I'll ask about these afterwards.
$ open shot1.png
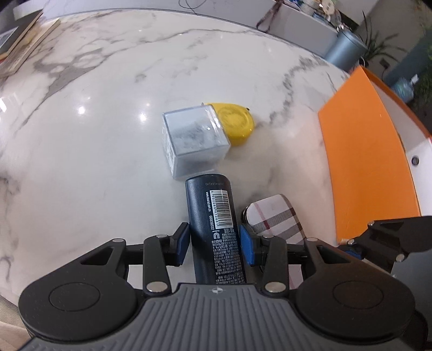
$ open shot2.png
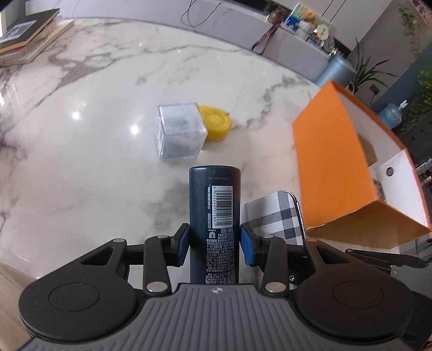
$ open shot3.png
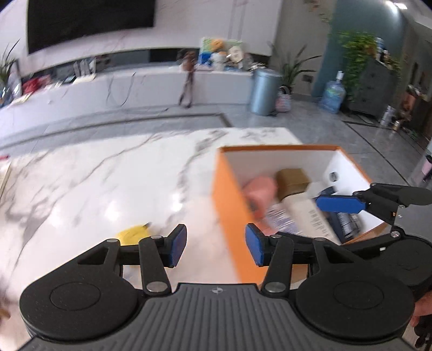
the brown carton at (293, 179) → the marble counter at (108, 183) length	383 mm
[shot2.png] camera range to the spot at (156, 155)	223 mm
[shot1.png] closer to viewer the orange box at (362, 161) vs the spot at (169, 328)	The spot at (169, 328)
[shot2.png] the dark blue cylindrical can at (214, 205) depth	136 mm
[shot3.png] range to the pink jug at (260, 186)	356 mm
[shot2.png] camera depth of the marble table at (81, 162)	187 mm
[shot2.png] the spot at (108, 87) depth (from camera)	247 mm
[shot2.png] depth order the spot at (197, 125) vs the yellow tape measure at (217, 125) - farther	The yellow tape measure at (217, 125)
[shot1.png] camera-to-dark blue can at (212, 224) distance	139 mm
